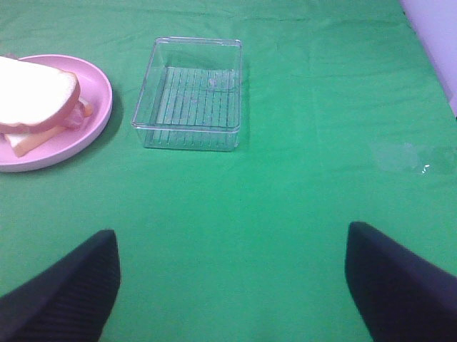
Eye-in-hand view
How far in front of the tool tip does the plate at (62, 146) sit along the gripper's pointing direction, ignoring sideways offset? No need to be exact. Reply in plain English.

The approach-axis offset between the TCP and the plate at (62, 146) is 0.33 meters.

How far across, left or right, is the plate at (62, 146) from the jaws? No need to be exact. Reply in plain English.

Compared with the fingertips, the plate at (62, 146) sits off to the side by 0.20 meters left.

